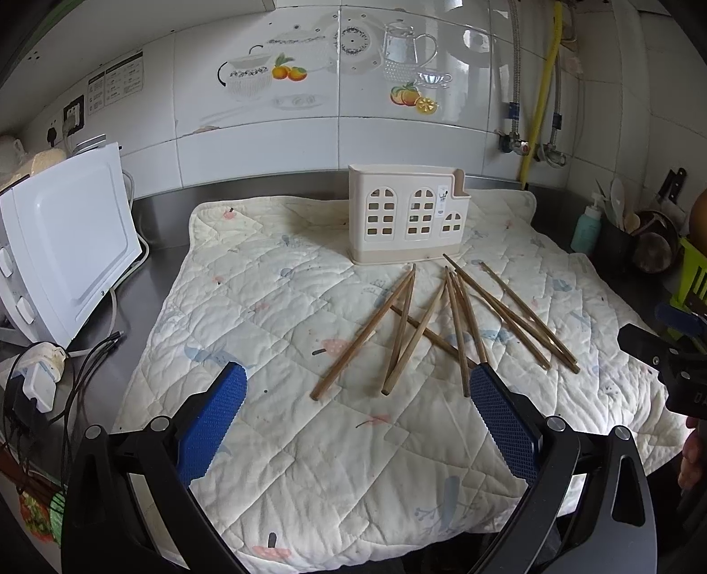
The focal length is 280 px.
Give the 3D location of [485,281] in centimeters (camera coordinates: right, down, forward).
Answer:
(19.7, -0.9, 38.3)

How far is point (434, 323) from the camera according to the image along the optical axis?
310mm

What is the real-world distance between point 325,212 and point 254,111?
0.808 ft

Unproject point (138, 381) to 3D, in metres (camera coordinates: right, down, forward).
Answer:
(-0.229, 0.100, 0.215)

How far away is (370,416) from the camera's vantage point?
213mm

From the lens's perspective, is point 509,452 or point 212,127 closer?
point 509,452

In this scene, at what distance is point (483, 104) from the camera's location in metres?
0.460

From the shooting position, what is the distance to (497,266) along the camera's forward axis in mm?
425

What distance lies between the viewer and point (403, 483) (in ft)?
0.531

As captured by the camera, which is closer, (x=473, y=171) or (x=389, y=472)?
(x=389, y=472)

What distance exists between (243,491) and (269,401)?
86 mm

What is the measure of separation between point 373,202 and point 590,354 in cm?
36.3

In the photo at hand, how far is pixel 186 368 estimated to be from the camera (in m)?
0.239

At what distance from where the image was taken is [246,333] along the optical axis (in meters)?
0.290

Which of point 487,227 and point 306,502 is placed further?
point 487,227

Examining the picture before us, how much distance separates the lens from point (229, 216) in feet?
1.595

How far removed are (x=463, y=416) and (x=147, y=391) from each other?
0.303 meters

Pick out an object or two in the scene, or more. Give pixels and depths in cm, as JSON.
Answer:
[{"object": "tabletop", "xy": [162, 270], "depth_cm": 43.7}, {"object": "soft quilted cloth mat", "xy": [311, 446], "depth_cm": 18.7}, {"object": "wall tiles", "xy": [401, 132], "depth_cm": 48.5}]
